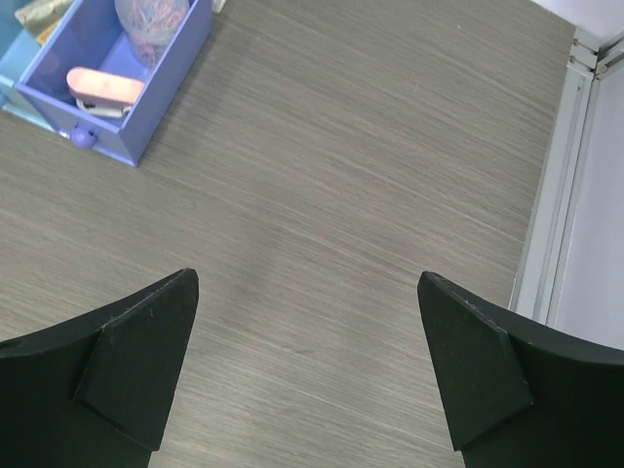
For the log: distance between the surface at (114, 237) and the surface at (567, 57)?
580 mm.
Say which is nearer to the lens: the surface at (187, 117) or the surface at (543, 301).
The surface at (187, 117).
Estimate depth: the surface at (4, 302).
302 mm.
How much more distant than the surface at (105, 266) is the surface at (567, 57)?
168 mm.
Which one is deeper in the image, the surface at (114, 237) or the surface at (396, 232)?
The surface at (396, 232).
